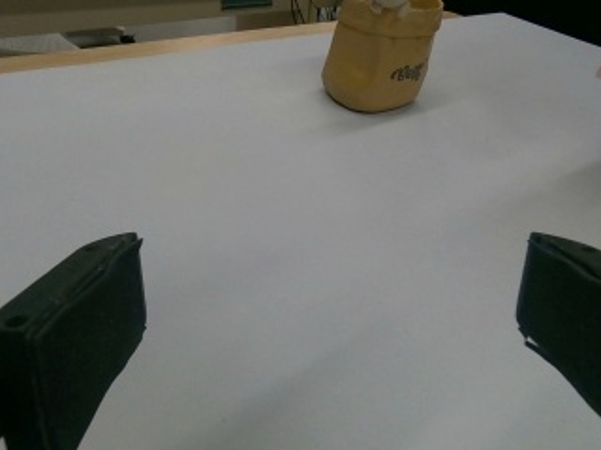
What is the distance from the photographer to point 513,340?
0.178m

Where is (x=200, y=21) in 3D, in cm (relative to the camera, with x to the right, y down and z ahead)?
(-40.1, -81.4, 159.8)

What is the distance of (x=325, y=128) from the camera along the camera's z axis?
302mm

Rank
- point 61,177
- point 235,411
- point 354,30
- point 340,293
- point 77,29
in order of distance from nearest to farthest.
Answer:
point 235,411
point 340,293
point 61,177
point 354,30
point 77,29

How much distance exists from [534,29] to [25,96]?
63.8cm

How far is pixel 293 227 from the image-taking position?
0.217m

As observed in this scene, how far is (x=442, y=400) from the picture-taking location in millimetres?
153

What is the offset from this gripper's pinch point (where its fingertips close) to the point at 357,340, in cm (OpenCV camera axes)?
(1.7, 4.1, 5.6)

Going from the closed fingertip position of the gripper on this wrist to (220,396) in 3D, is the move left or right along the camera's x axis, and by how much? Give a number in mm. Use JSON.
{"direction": "left", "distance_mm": 35}

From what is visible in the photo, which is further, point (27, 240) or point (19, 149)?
point (19, 149)

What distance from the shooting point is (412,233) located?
22.4 centimetres

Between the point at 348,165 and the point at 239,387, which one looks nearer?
the point at 239,387

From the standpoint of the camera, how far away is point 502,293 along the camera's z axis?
0.649ft

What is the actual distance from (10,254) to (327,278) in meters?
0.147

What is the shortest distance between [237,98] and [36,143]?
148mm

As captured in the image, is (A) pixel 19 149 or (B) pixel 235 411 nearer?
(B) pixel 235 411

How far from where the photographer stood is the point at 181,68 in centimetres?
36.0

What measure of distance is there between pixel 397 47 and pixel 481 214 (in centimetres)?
13.7

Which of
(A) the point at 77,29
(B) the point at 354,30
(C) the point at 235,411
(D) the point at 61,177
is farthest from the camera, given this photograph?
(A) the point at 77,29

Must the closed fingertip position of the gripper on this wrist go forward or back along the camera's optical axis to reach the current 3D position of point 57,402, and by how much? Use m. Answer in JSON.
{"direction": "back", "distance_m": 0.052}

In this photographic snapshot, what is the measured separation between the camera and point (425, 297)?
19.0cm

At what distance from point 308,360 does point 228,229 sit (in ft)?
0.272

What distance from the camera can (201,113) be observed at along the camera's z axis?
0.301m

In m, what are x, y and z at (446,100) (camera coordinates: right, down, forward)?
(0.129, -0.111, 0.364)

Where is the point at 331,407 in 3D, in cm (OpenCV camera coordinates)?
(1.1, 6.6, 14.6)

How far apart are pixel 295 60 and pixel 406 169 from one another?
196 mm

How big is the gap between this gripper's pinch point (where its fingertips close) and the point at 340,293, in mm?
79
